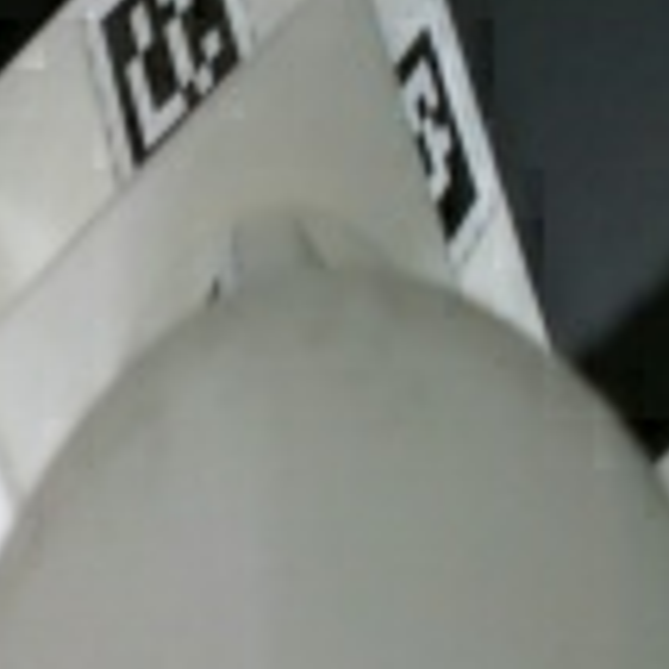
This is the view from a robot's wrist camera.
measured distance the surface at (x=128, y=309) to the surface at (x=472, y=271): 63mm
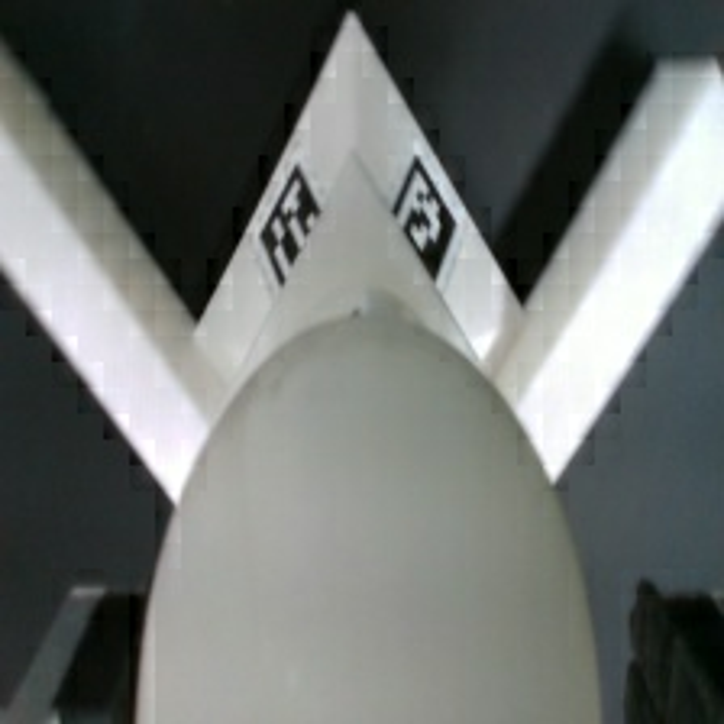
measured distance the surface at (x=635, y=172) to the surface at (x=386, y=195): 81mm
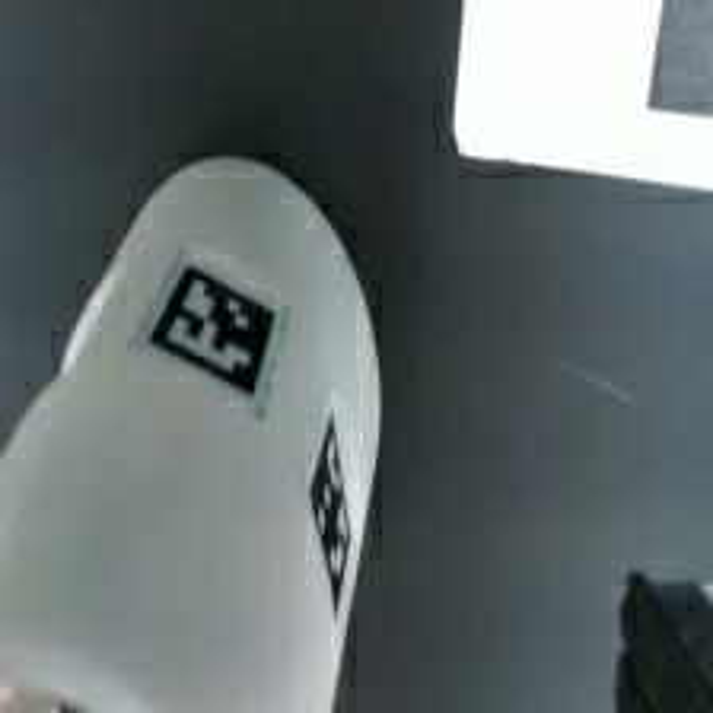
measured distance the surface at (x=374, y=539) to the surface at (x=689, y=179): 113mm
